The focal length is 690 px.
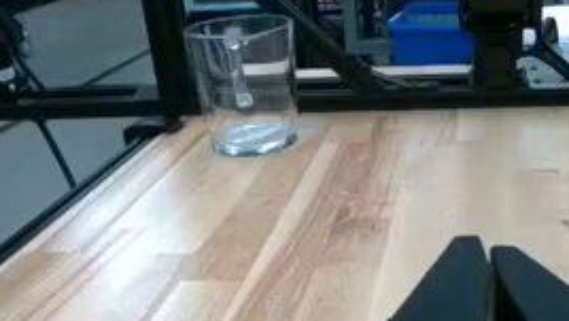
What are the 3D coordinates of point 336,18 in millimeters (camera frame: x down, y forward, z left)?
(-620, 3016, -235)

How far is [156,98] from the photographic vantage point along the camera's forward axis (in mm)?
829

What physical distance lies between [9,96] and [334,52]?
410 millimetres

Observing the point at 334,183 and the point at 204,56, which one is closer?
the point at 334,183

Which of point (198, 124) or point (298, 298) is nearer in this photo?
point (298, 298)

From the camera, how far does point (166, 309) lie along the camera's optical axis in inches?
17.63

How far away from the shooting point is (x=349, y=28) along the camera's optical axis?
2796 mm

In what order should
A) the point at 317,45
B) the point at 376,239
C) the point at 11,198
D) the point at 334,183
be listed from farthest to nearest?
the point at 11,198 > the point at 317,45 > the point at 334,183 > the point at 376,239

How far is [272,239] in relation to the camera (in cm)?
51.4

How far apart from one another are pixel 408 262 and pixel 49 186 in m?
2.594

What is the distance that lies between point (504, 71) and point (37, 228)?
471 millimetres

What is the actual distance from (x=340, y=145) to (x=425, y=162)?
98 mm

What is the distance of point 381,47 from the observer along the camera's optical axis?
2808 mm

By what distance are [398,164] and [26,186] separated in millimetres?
2529

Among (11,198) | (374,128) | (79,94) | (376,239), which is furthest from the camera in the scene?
(11,198)

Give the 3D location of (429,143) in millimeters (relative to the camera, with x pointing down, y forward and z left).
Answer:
(-16, 649, -140)

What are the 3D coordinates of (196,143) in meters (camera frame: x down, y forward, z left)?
(-0.017, 0.731, 0.085)

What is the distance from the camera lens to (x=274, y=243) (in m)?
0.507

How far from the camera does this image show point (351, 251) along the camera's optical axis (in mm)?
481

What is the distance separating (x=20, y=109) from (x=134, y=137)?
0.188 m

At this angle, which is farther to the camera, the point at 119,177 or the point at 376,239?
the point at 119,177

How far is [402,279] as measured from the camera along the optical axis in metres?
0.438

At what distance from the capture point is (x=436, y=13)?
2.326 m
